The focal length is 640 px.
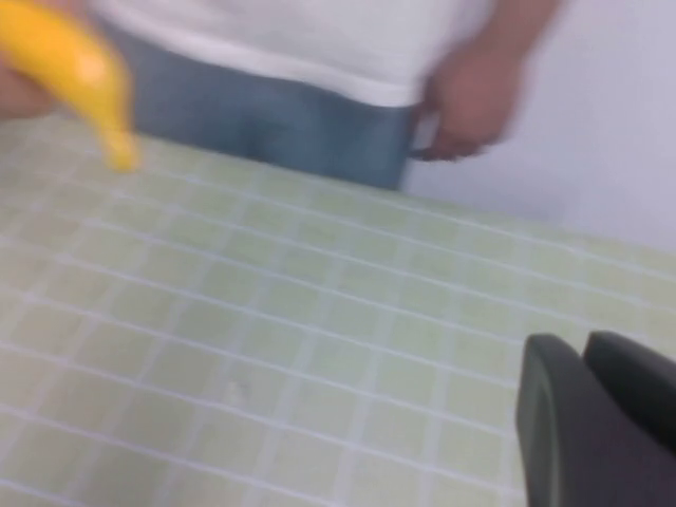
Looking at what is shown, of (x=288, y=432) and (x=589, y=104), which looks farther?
(x=589, y=104)

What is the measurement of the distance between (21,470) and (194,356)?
11.9cm

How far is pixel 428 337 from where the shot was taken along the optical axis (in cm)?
47.3

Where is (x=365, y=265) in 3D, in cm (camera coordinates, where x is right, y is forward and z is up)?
(2.4, 51.4, 0.1)

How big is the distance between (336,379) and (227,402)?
74 millimetres

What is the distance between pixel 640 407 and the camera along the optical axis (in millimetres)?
90

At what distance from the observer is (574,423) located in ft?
0.28

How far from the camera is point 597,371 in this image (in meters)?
0.10

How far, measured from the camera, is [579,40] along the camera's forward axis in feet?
1.94

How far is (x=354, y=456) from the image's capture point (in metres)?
0.40

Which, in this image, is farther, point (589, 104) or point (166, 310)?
point (589, 104)

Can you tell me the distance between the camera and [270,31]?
1.752 feet

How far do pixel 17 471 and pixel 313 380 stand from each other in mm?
181

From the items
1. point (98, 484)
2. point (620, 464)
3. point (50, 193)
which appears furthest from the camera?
point (50, 193)

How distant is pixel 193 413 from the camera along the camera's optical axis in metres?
0.40

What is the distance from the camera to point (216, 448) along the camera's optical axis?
38.7 cm

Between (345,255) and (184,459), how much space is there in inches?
8.31

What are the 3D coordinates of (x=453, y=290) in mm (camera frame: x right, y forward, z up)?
(94, 510, -19)

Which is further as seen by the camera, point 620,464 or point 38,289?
point 38,289

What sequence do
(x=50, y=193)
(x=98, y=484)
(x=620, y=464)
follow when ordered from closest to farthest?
(x=620, y=464)
(x=98, y=484)
(x=50, y=193)

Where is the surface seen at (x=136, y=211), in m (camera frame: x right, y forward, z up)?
(-0.160, 0.517, 0.045)

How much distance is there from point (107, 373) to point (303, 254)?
0.18m

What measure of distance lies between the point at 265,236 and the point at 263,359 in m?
0.12
